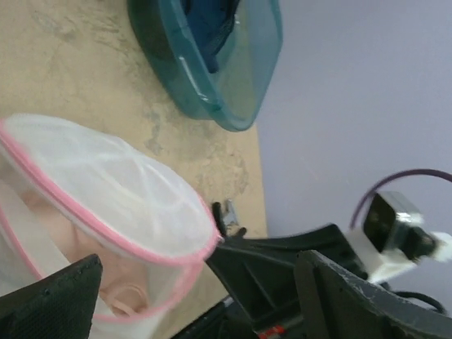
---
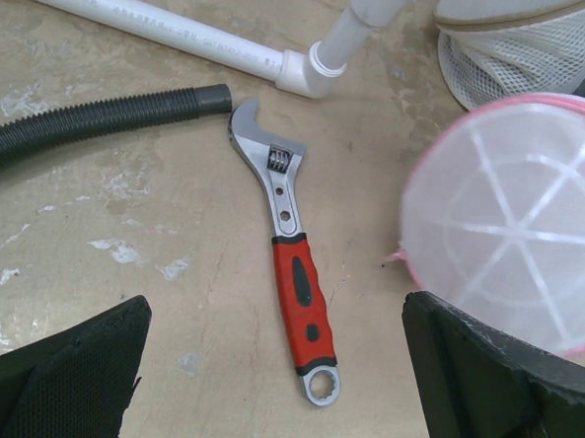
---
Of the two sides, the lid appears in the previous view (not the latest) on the left.
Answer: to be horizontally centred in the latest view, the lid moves left.
